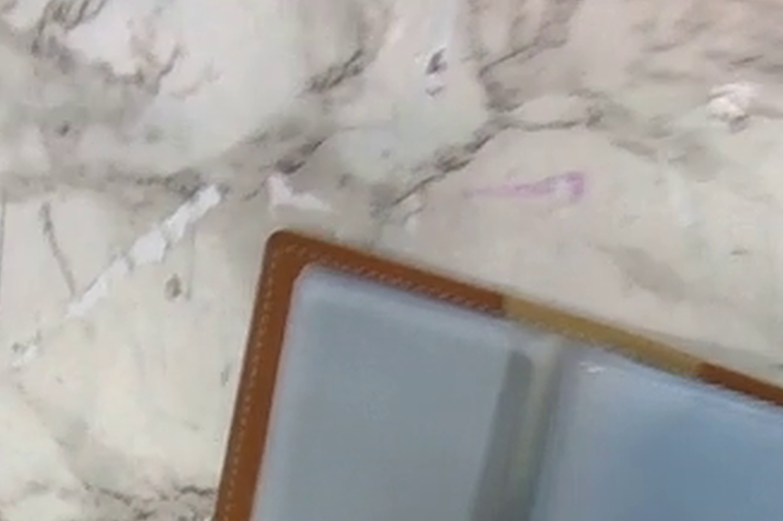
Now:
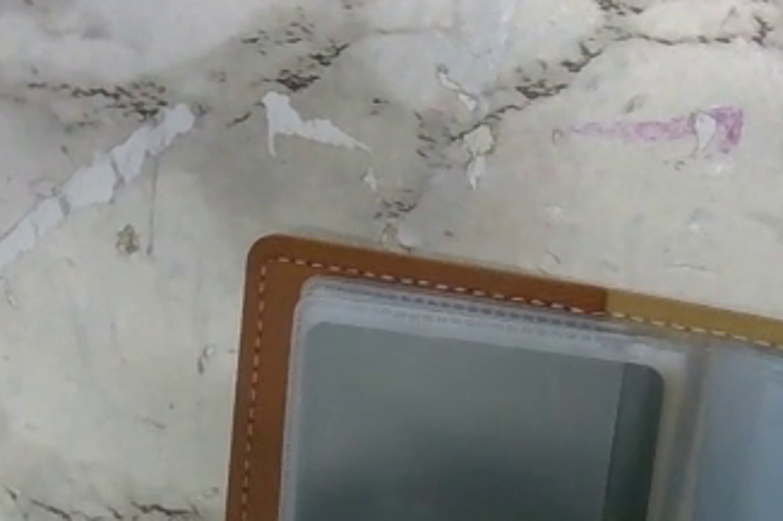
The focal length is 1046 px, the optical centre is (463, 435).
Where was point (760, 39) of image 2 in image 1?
[593, 123]
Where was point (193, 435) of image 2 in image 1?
[218, 431]
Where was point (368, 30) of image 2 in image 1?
[337, 128]
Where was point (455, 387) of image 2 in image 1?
[390, 377]
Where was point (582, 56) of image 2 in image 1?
[478, 141]
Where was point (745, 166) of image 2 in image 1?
[588, 212]
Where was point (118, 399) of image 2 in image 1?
[166, 407]
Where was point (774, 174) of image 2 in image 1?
[606, 216]
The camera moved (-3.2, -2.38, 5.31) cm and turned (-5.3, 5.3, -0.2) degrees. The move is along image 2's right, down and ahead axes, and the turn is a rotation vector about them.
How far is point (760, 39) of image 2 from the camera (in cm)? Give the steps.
Match in image 1: (593, 123)
Lens distortion: small
Without the rotation = (593, 123) rotated by (5.3, -5.3, 0.2) degrees = (499, 17)
Parallax in x = 499 − 760 = -261 px
Pixels from centre = 499 − 463 = 36 px
Depth = (focal length × move right − pixels from centre × move ahead) ÷ parallax = (1046 × (-3.2) − 36 × 5.31) ÷ (-261) = (-3347.2 − 191.16) ÷ (-261) = -3538.36 ÷ (-261) = 13.6 cm
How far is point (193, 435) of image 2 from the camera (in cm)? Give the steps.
Match in image 1: (218, 431)
Lens distortion: small
Without the rotation = (218, 431) rotated by (5.3, -5.3, 0.2) degrees = (112, 331)
Parallax in y = 331 − 435 = -104 px
Pixels from centre = 331 − 435 = -104 px
Depth = (focal length × move down − pixels from centre × move ahead) ÷ parallax = (1046 × (-2.38) − (-104) × 5.31) ÷ (-104) = (-2489.48 − (-552.24)) ÷ (-104) = -1937.24 ÷ (-104) = 18.6 cm
